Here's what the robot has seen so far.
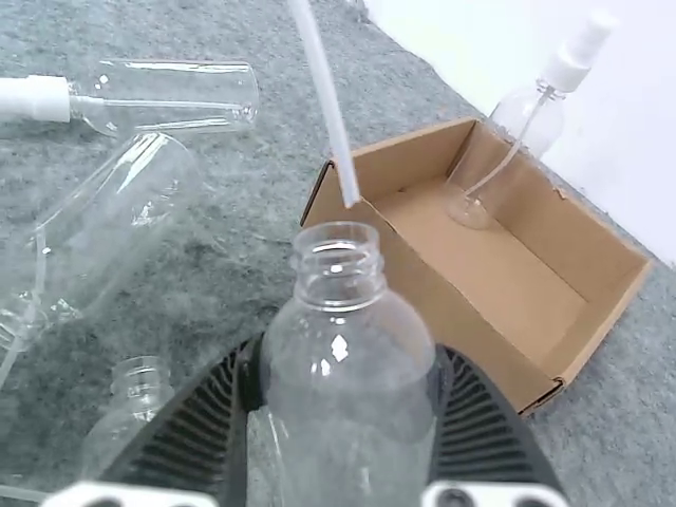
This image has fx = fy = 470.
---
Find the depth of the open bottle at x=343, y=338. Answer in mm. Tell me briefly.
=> 110 millimeters, roughly.
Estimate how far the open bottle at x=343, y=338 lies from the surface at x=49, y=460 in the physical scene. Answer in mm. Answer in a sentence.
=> It comes to 129 millimeters.
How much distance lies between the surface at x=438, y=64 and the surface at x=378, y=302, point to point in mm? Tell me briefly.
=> 462 millimeters
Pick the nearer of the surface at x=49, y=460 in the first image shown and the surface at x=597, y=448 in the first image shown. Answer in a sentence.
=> I'd say the surface at x=49, y=460 in the first image shown.
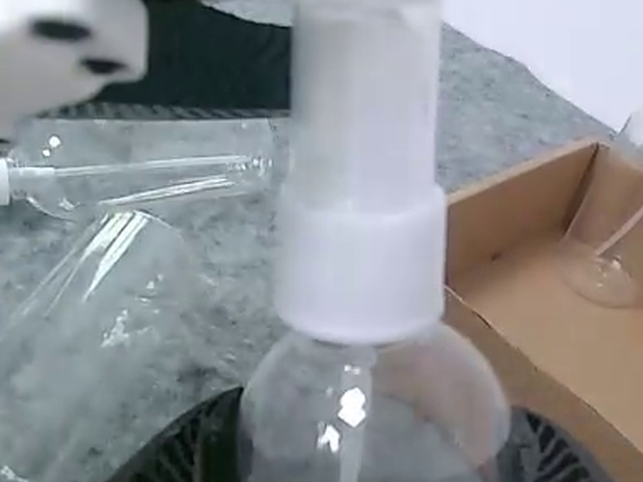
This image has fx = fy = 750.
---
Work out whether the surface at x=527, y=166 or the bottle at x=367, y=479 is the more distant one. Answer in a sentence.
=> The surface at x=527, y=166 is further.
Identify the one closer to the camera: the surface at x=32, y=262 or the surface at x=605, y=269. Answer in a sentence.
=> That's the surface at x=32, y=262.
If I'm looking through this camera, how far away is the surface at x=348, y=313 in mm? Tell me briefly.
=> Roughly 104 millimeters from the viewpoint.
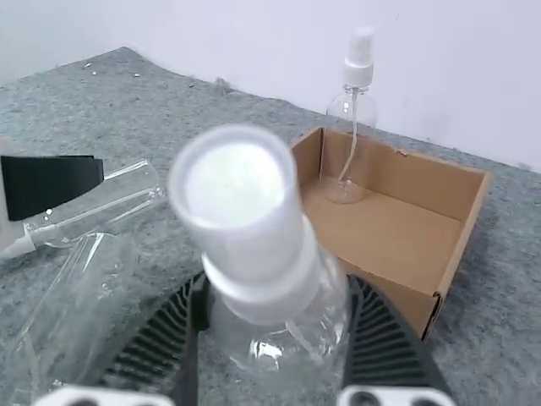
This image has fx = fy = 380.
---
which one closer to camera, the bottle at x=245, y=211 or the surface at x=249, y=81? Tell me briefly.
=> The bottle at x=245, y=211.
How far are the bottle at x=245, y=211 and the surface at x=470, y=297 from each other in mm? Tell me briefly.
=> Around 257 millimeters.
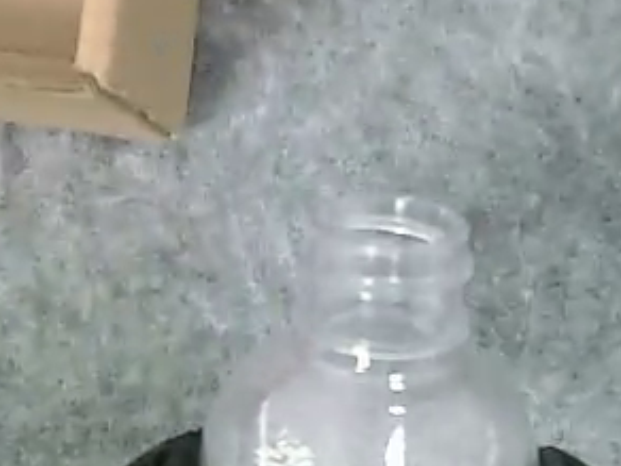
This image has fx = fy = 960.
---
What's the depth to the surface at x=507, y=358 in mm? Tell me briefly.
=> About 187 millimeters.
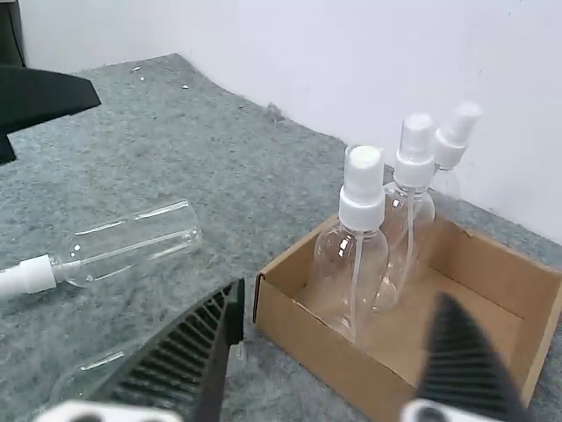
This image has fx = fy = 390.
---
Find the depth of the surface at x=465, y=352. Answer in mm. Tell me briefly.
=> Close to 92 millimeters.
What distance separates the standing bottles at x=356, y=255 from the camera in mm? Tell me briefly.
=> Estimated at 218 millimeters.
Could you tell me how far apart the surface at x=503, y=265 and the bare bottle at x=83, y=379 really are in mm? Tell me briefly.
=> Best guess: 300 millimeters.
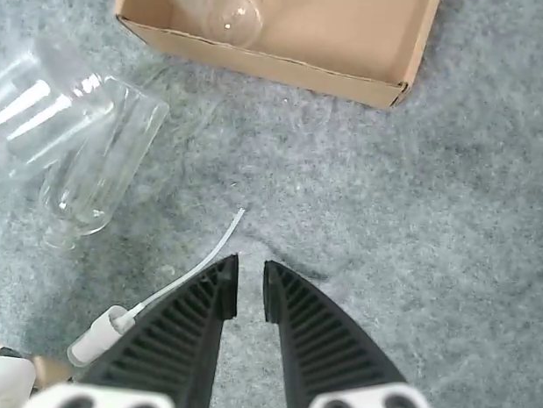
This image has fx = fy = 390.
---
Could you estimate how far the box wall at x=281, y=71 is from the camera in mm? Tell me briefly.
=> Roughly 217 millimeters.
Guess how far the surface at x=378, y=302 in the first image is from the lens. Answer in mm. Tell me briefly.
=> 115 millimeters, roughly.
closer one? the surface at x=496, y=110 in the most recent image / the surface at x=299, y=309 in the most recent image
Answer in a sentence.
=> The closer one is the surface at x=299, y=309 in the most recent image.
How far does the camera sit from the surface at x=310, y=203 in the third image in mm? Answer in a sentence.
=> It's roughly 354 millimeters from the lens.
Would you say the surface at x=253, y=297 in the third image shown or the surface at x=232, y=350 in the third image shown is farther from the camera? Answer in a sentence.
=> That's the surface at x=232, y=350 in the third image shown.
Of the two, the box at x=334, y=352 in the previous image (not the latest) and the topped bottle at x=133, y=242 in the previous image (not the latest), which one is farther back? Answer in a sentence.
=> The topped bottle is farther.
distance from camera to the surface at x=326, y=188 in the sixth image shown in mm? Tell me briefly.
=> 247 millimeters.
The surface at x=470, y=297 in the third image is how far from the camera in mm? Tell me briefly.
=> Close to 273 millimeters.
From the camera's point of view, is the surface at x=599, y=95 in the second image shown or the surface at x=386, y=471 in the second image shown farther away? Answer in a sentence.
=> The surface at x=599, y=95 in the second image shown is further away.
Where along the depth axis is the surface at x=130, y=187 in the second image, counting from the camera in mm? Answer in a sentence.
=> The depth is 336 millimeters.
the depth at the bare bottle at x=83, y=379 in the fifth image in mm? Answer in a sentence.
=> I'd estimate 234 millimeters.
